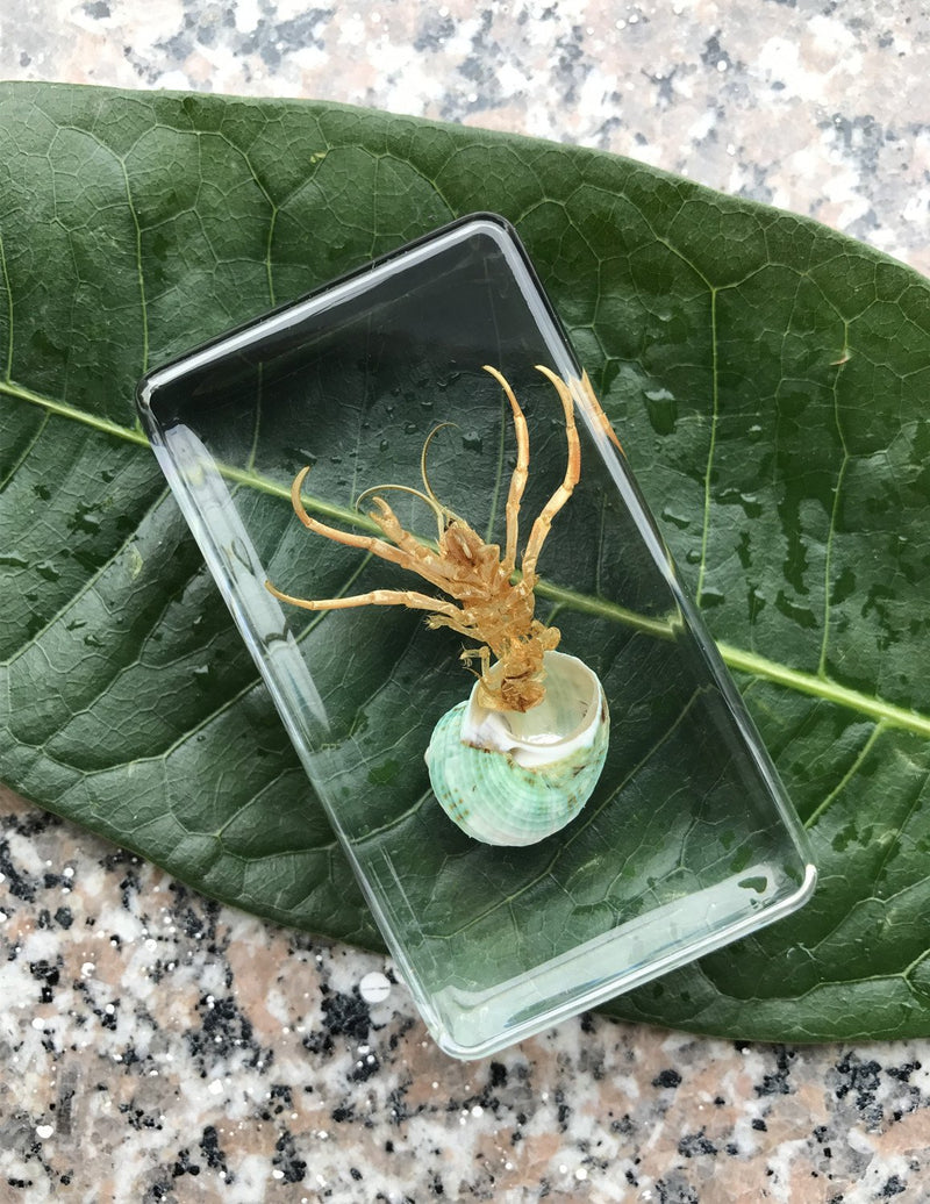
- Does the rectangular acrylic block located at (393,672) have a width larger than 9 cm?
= no
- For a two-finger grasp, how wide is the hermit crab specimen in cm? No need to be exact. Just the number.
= 3
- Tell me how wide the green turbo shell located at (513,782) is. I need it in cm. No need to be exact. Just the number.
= 2
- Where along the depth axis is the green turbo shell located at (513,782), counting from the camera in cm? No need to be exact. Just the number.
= 18
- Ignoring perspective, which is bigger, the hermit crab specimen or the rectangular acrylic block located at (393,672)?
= rectangular acrylic block
